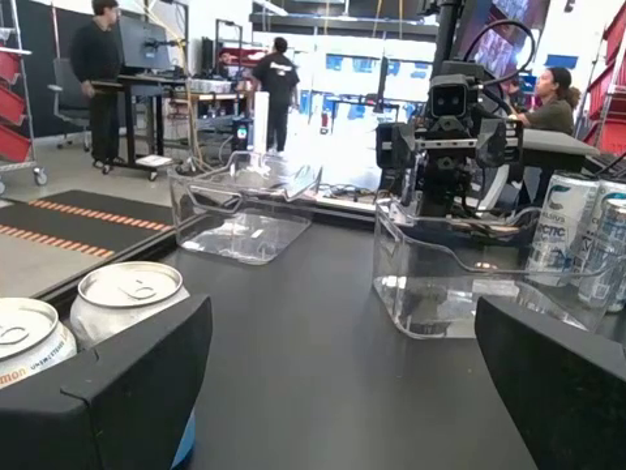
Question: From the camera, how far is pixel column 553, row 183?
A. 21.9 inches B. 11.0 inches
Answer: A

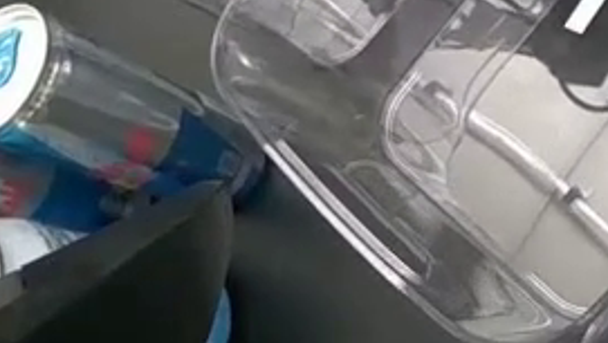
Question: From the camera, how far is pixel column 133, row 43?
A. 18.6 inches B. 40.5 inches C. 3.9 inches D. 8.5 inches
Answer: A

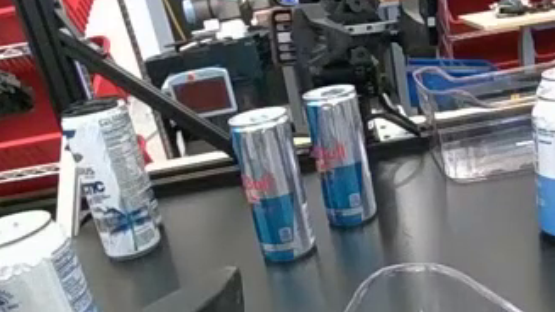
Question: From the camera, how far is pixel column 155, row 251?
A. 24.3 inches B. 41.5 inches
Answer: A

